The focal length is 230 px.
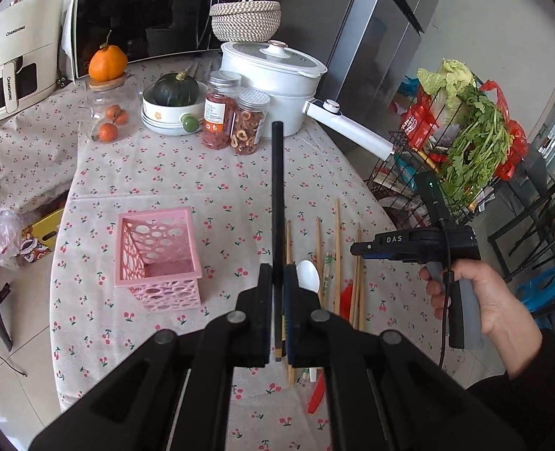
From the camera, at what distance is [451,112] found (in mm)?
343

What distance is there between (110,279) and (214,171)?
0.817 feet

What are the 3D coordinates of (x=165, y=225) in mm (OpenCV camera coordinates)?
(-115, 1, 219)

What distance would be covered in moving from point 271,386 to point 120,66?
551mm

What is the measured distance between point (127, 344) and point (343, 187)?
454 millimetres

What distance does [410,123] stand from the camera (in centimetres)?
45.9

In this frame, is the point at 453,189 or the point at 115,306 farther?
the point at 453,189

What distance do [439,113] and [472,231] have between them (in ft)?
1.158

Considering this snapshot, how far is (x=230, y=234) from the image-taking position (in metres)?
0.328

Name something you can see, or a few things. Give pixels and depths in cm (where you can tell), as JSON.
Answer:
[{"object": "pink perforated holder", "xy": [157, 254], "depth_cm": 25.1}, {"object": "squash", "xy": [174, 96], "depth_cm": 36.8}, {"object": "white pot", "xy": [276, 77], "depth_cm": 35.6}, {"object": "black chopstick", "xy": [277, 186]}]

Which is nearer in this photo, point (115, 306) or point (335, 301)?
point (115, 306)

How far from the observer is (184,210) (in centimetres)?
21.3

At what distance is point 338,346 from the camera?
66mm

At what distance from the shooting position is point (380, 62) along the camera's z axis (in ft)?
2.138

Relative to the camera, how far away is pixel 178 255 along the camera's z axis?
26.6cm

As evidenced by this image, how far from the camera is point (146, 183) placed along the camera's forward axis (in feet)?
1.097

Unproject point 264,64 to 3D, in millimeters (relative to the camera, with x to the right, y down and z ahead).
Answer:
(-23, -278, 332)

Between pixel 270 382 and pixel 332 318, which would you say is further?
pixel 270 382
